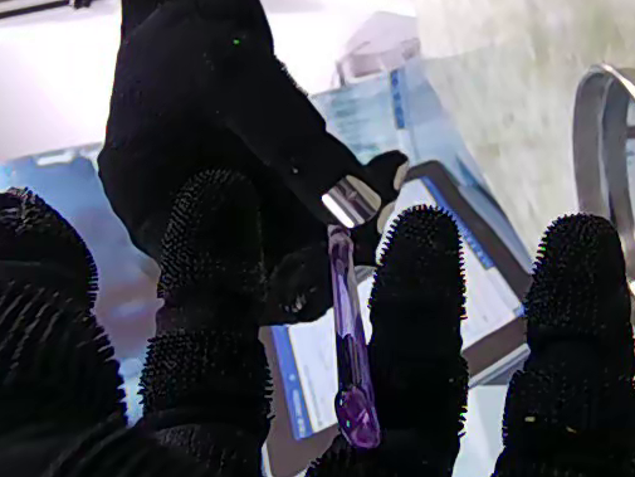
Which one is deeper in the image, the spot at pixel [201, 79] or the spot at pixel [29, 171]?
The spot at pixel [29, 171].
Which one is deeper in the image, the spot at pixel [311, 278] or the spot at pixel [488, 374]?
The spot at pixel [488, 374].
Which one is deeper in the image, the spot at pixel [470, 315] or the spot at pixel [149, 149]?
The spot at pixel [470, 315].
Can you tell how far the spot at pixel [302, 168] is from the camera? I need it in cm.
19.2 centimetres.
Between the spot at pixel [311, 278] and the spot at pixel [488, 374], what's the distance? I need it in cm.
63.4 centimetres.
Give an estimate of the distance between the spot at pixel [201, 79] and the spot at pixel [29, 171]. I need it in cm.
125.4 centimetres.
Please compute the straight-line distance between the spot at pixel [149, 149] and the spot at pixel [302, 168]. I need it in cm.
5.1 centimetres.
